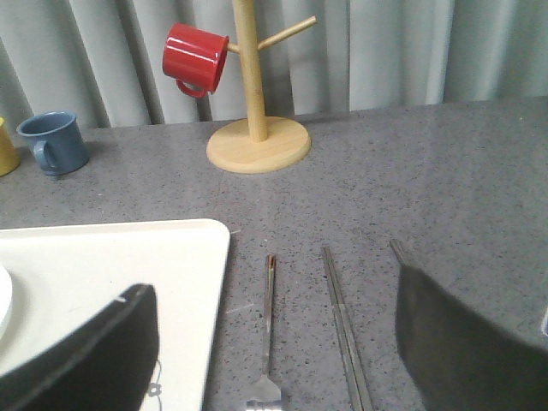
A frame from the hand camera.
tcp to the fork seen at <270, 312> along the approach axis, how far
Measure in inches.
8.1 in

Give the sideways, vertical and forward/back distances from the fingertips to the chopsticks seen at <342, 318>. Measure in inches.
Right: 2.1 in, then down: 5.8 in, then forward: 7.7 in

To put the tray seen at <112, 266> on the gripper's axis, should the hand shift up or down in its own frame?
Down

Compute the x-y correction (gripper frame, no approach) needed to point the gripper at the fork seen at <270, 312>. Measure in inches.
Left: 0.2 in, then down: 5.9 in

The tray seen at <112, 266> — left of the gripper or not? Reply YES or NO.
YES

